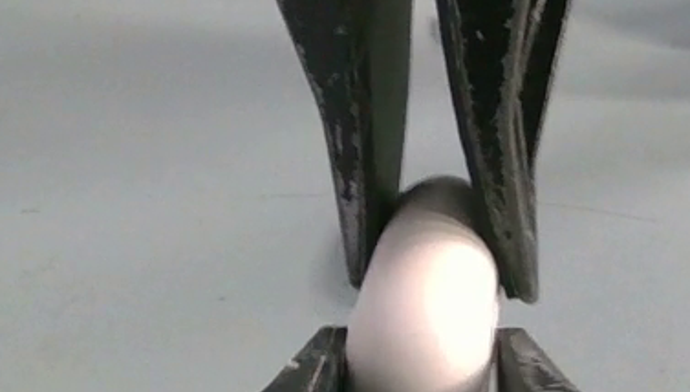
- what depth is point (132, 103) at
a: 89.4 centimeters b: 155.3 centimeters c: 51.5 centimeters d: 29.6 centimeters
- c
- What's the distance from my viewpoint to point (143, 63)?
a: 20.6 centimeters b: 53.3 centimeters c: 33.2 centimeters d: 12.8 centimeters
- b
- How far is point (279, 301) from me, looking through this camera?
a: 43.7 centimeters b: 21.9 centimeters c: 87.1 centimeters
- a
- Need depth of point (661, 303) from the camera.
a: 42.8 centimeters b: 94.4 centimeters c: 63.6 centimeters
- a
